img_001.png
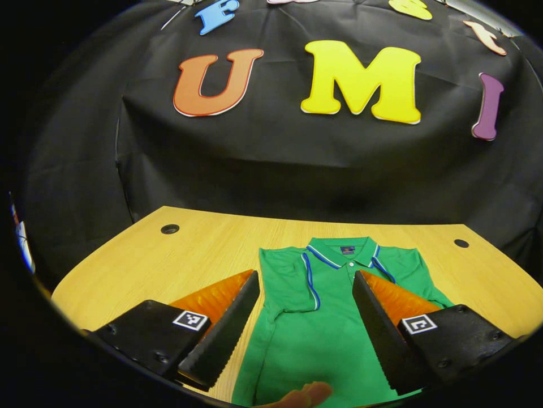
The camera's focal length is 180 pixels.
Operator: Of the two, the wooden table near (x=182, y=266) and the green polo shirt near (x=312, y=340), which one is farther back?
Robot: wooden table
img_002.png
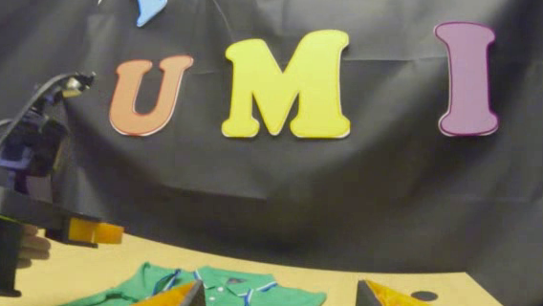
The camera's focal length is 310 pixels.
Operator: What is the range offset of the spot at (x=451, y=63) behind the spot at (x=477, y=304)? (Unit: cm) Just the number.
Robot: 18.2
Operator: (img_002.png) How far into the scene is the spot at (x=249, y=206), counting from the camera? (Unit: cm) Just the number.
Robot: 78.9
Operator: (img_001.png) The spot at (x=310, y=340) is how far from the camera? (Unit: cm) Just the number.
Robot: 17.1
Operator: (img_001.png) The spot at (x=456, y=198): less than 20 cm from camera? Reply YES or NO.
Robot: NO
